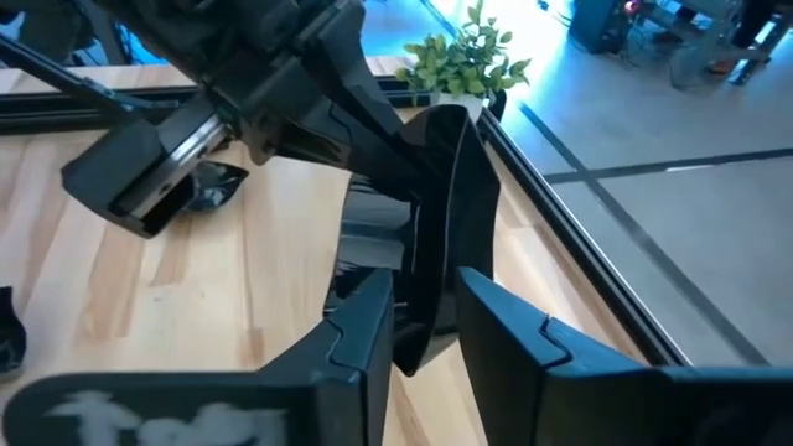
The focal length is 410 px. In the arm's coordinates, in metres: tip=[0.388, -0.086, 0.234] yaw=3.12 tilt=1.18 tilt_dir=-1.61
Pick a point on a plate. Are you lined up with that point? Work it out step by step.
Plate: pixel (442, 223)
Going straight down, the gripper lands at: (421, 355)
Offset right in the picture ~ 0.007 m
Offset up in the picture ~ 0.037 m
Picture right, in the arm's axes = (cos(yaw), sin(yaw)) = (cos(3.12), sin(3.12)) = (-1.000, 0.022)
Picture up, in the arm's axes = (-sin(yaw), cos(yaw)) = (-0.022, -1.000)
Move = offset right * picture right + offset up * picture up = 0.007 * (-1.000, 0.022) + 0.037 * (-0.022, -1.000) = (-0.008, -0.037) m
Goal = tip + move = (0.388, -0.086) + (-0.008, -0.037) = (0.380, -0.123) m
Distance to move = sqrt((-0.008)**2 + (-0.037)**2) = 0.038 m
Lined up (within 0.02 m)? 0.038 >= 0.02, so no
